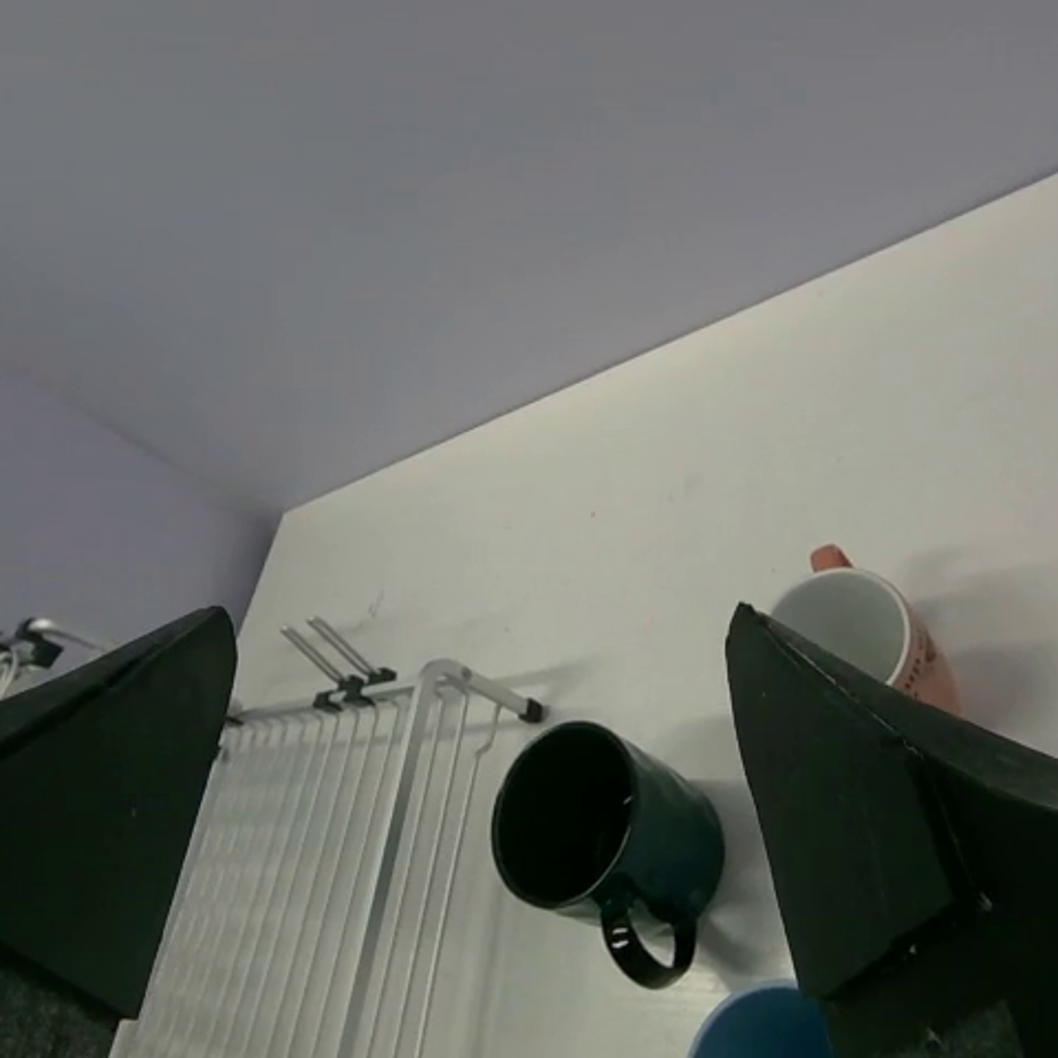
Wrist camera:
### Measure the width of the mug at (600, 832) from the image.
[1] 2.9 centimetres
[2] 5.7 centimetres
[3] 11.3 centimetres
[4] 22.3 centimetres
3

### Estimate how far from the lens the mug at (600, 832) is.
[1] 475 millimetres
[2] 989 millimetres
1

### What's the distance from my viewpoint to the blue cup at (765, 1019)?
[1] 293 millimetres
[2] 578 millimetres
1

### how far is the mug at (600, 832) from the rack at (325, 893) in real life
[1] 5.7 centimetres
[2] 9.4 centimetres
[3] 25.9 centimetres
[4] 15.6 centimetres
3

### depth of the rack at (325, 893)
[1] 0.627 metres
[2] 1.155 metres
1

